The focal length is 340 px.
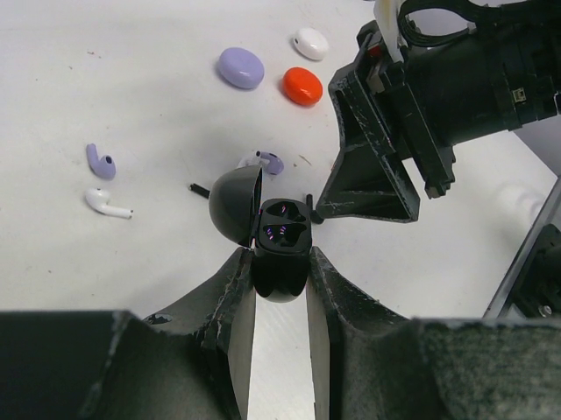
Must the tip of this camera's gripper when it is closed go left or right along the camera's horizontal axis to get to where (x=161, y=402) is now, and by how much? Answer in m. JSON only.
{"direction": "left", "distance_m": 0.017}

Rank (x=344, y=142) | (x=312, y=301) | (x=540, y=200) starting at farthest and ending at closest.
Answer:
(x=540, y=200)
(x=344, y=142)
(x=312, y=301)

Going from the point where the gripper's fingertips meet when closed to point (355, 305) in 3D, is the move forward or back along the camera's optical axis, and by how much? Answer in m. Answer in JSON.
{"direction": "back", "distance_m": 0.066}

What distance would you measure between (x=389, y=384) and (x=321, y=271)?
7.0 centimetres

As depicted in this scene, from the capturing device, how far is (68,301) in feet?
0.656

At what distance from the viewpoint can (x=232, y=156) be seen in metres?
0.310

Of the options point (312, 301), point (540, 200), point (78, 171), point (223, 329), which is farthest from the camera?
point (540, 200)

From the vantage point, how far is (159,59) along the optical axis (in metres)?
0.333

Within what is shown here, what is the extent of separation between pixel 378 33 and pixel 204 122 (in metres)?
0.176

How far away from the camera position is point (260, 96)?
370mm

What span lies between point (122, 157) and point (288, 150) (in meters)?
0.155

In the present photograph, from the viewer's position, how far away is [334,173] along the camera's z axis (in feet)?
0.754

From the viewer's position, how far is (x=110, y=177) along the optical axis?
0.247 m

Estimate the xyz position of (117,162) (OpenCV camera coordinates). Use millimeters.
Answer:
(-124, -39, 259)

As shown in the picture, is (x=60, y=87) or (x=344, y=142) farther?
(x=60, y=87)

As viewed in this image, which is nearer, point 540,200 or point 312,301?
point 312,301

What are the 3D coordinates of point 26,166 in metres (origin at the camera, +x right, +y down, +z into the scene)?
(-0.171, -0.032, 0.229)

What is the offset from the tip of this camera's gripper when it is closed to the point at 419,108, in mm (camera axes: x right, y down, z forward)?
(70, -72, 25)

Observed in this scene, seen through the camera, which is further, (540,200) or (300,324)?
(540,200)

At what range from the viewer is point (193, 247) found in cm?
25.0

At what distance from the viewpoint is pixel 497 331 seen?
0.106 feet

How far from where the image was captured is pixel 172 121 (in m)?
0.301

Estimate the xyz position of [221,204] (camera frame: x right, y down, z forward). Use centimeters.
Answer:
(-2.1, -0.3, 11.9)

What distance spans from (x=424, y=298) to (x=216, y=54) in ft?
1.088

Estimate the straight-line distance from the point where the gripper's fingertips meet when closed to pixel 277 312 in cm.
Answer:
11.7

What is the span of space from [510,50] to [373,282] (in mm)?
203

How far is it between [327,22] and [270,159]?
1.117 ft
